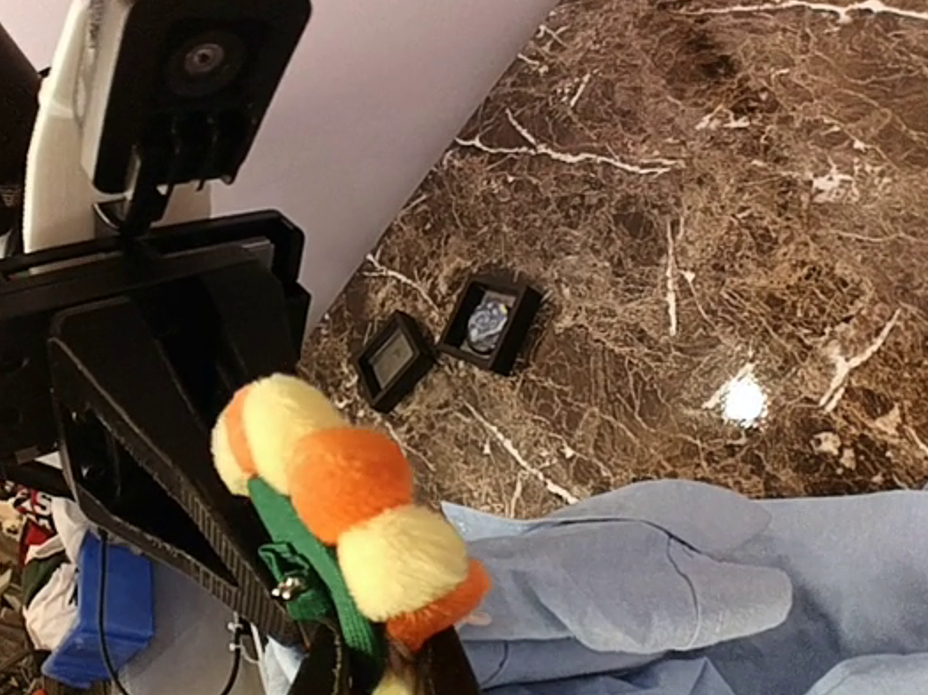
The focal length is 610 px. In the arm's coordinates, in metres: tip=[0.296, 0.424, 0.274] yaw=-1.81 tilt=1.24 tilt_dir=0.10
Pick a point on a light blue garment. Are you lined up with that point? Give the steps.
Light blue garment: pixel (672, 671)
Where the gripper would land if lowered vertically: (385, 642)
Offset right in the image ≈ -0.004 m
Offset up in the image ≈ -0.003 m
Image right, in the arm's axes = (cos(yaw), sin(yaw)) = (cos(-1.81), sin(-1.81)) = (-0.237, -0.972)
Image up, in the arm's axes = (-sin(yaw), cos(yaw)) = (0.972, -0.237)
Move = offset right × image right + offset up × image up = -0.004 × (-0.237, -0.972) + (-0.003) × (0.972, -0.237) = (-0.002, 0.005) m
New position = tip + move = (0.296, 0.424) + (-0.002, 0.005) = (0.294, 0.429) m
Distance to move = √((-0.002)² + 0.005²) = 0.005 m
Lined up (within 0.02 m)? 0.005 < 0.02, so yes
